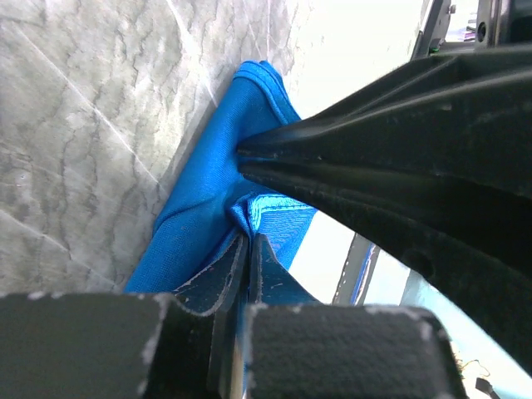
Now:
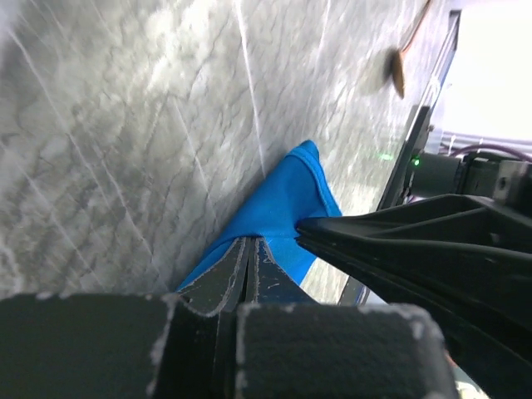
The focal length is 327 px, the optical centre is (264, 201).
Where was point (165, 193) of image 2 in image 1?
[58, 169]
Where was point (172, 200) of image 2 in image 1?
[76, 176]
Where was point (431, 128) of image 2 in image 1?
[452, 9]
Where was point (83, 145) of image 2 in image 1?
out of view
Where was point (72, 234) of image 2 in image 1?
out of view
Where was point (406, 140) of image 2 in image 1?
[422, 30]
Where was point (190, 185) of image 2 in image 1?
[100, 150]
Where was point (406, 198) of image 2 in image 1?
hidden
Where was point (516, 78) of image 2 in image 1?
out of view
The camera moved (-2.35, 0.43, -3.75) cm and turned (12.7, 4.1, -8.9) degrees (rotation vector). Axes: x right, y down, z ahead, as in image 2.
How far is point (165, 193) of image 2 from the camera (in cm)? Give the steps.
Same point in image 1: (58, 169)
Lens distortion: small
Without the rotation = (58, 169) rotated by (-12.7, -4.1, 8.9) degrees = (28, 207)
Disparity in x = 28 - 165 = -137 px
Pixels from centre = 28 - 264 = -236 px
Depth = (focal length × move right - pixels from centre × move ahead) / disparity = (327 × (-2.35) - (-236) × (-3.75)) / (-137) = (-768.45 - 885) / (-137) = -1653.45 / (-137) = 12.1 cm
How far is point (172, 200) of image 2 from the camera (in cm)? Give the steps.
Same point in image 1: (76, 176)
Lens distortion: small
Without the rotation = (76, 176) rotated by (-12.7, -4.1, 8.9) degrees = (45, 217)
Disparity in x = 45 - 172 = -127 px
Pixels from centre = 45 - 264 = -219 px
Depth = (focal length × move right - pixels from centre × move ahead) / disparity = (327 × (-2.35) - (-219) × (-3.75)) / (-127) = (-768.45 - 821.25) / (-127) = -1589.7 / (-127) = 12.5 cm
